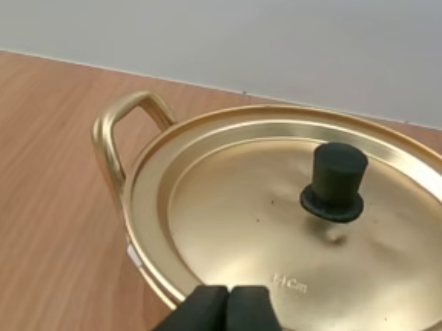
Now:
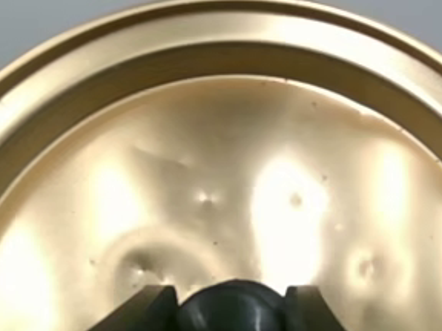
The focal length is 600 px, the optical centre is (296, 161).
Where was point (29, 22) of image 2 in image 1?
out of view
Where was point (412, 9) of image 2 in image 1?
out of view
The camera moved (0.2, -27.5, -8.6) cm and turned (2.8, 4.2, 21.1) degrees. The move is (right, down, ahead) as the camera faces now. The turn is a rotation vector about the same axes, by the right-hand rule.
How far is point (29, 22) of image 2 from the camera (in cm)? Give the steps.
In image 1: out of view, so can't triangulate
Estimated depth ≈ 34.6 cm
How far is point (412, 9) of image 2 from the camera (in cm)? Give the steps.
In image 1: out of view, so can't triangulate
Estimated depth ≈ 41.0 cm
